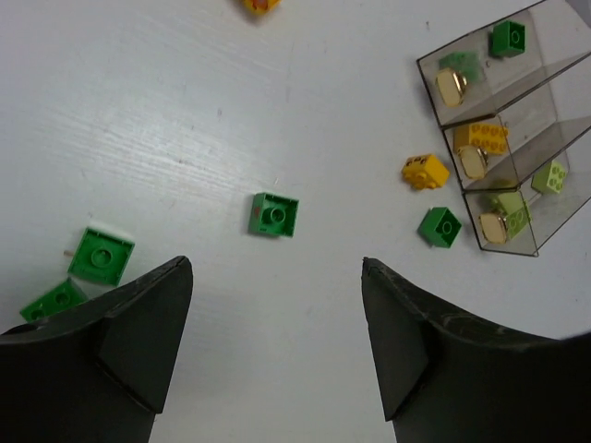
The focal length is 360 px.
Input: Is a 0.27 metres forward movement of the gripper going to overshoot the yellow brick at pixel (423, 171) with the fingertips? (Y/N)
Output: Y.
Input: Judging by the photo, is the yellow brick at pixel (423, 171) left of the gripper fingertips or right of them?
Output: Right.
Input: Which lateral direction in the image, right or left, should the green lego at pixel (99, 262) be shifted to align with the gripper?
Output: Right.
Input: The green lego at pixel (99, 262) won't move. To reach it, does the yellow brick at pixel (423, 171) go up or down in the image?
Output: Down.
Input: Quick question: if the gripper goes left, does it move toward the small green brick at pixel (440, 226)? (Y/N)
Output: N.
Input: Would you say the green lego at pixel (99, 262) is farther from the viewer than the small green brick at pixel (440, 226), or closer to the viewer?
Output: Closer.
